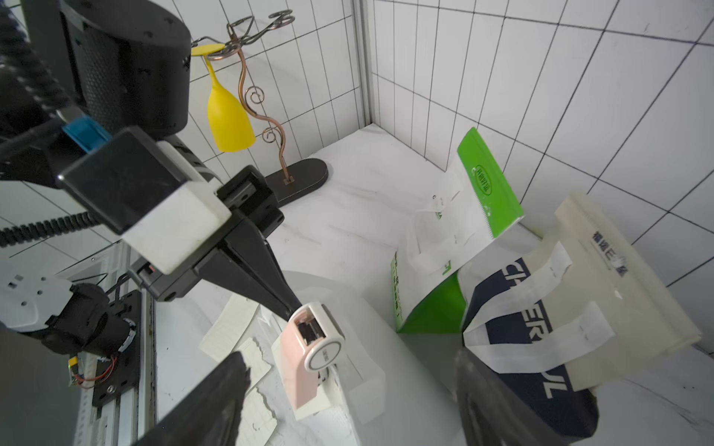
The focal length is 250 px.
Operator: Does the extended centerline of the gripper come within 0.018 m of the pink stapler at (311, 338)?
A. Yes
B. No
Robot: B
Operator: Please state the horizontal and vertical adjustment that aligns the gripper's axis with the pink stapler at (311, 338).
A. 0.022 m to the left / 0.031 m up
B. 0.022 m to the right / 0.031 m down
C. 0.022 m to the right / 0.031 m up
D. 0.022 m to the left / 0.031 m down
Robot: D
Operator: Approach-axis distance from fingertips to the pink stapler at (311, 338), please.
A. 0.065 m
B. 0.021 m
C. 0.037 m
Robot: C
